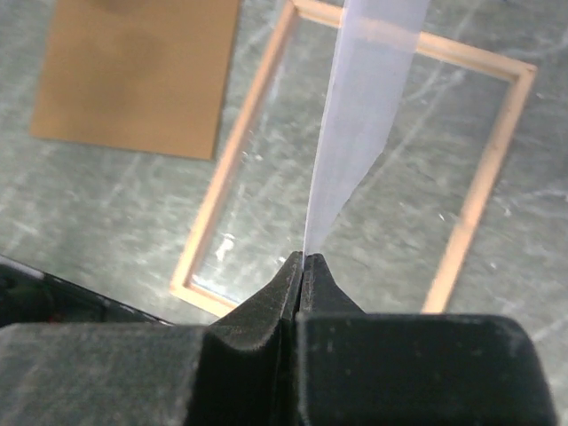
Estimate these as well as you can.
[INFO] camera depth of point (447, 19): 478 millimetres
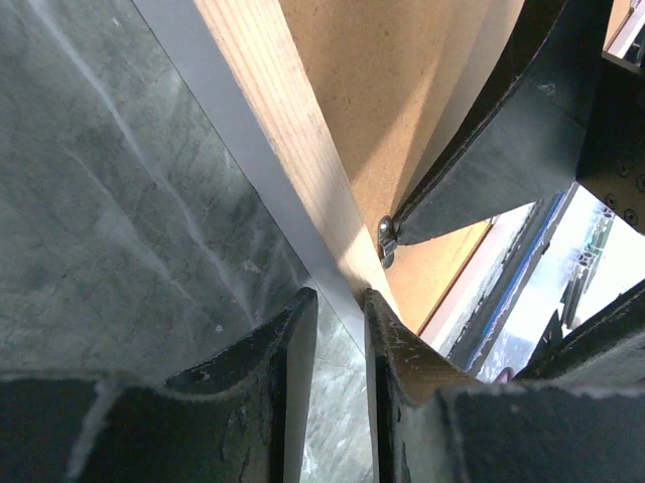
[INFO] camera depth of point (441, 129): 162 millimetres
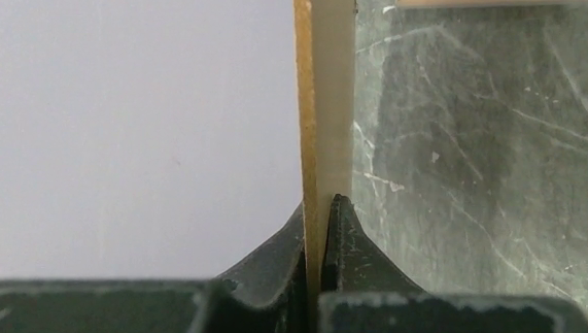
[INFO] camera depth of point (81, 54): 563 millimetres
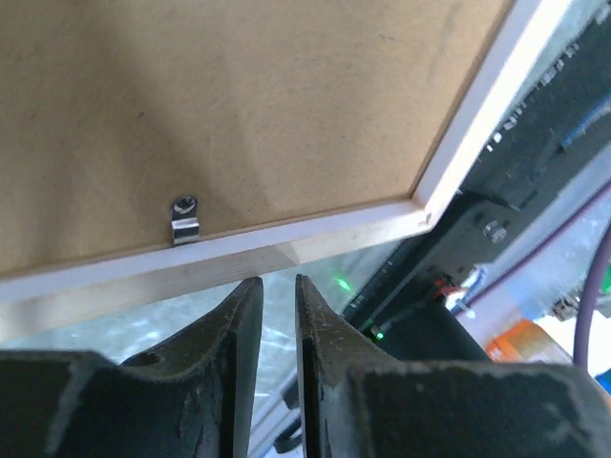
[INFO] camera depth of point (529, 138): 211 millimetres
